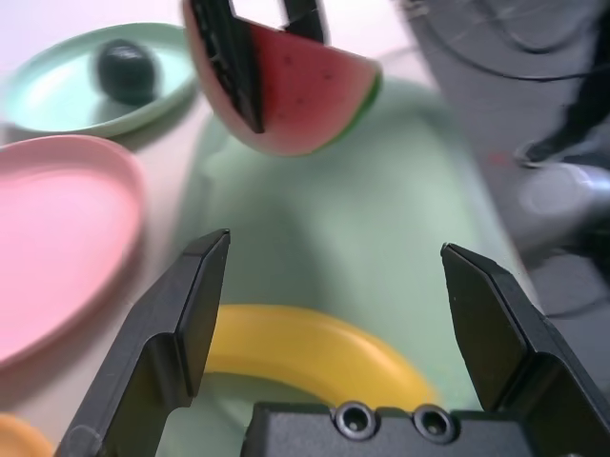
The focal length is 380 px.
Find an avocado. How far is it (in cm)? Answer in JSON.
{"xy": [126, 71], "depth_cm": 32.6}
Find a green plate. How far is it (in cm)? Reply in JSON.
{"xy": [56, 106], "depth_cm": 36.3}
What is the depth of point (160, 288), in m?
0.090
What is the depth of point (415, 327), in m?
0.199
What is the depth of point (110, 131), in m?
0.315
